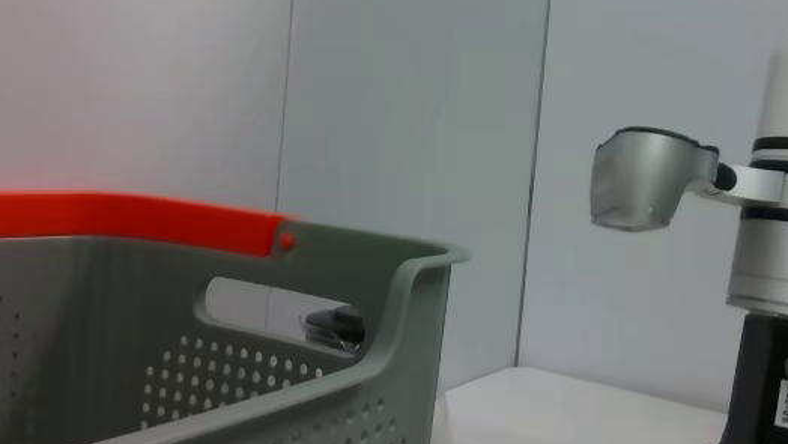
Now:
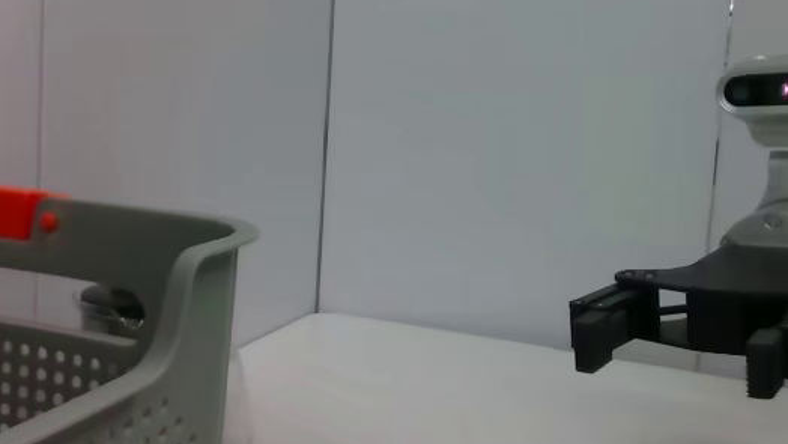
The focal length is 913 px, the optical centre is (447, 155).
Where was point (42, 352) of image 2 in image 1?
[273, 361]
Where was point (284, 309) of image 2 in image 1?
[487, 358]
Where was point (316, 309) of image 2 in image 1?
[515, 362]
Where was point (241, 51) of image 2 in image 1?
[456, 104]
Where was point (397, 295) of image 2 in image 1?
[599, 354]
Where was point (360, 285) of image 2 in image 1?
[562, 340]
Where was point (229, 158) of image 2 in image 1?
[441, 205]
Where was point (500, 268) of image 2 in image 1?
[708, 333]
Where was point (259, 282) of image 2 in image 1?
[464, 328]
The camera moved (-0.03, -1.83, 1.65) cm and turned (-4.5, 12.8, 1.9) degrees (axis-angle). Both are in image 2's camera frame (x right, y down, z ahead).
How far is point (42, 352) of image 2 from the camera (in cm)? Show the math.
Match in image 1: (273, 361)
Lens distortion: small
With the camera's turn undone = (273, 361) rotated by (4.5, -12.8, -1.9) degrees = (59, 308)
Parallax in y = 308 - 352 = -44 px
Pixels from centre = 308 - 155 = 153 px
Depth = (focal length * move down - pixels from centre * move ahead) / parallax = (913 * (-1.83) - 153 * 1.65) / (-44) = (-1670.79 - 252.45) / (-44) = -1923.24 / (-44) = 43.7 cm
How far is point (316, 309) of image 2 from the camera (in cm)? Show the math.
Match in image 1: (515, 362)
Lens distortion: small
With the camera's turn undone = (515, 362) rotated by (4.5, -12.8, -1.9) degrees = (316, 290)
Parallax in y = 290 - 309 = -19 px
Pixels from centre = 290 - 155 = 135 px
Depth = (focal length * move down - pixels from centre * move ahead) / parallax = (913 * (-1.83) - 135 * 1.65) / (-19) = (-1670.79 - 222.75) / (-19) = -1893.54 / (-19) = 99.7 cm
